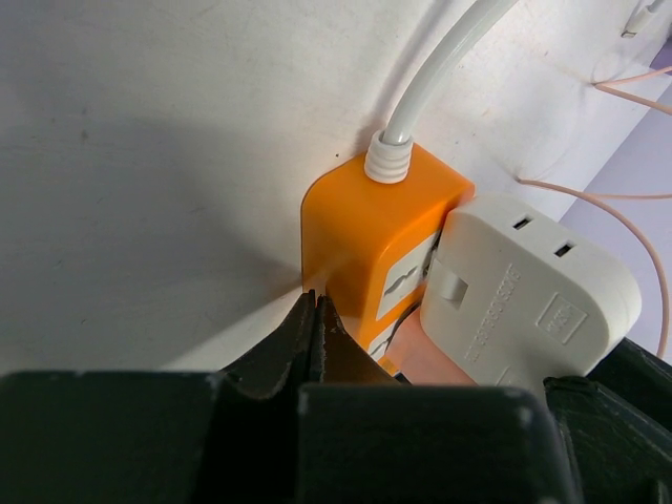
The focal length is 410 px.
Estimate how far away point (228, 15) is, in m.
0.074
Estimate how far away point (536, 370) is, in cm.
12.4
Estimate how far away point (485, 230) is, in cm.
12.0
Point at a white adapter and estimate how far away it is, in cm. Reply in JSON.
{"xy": [528, 303], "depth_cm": 11.6}
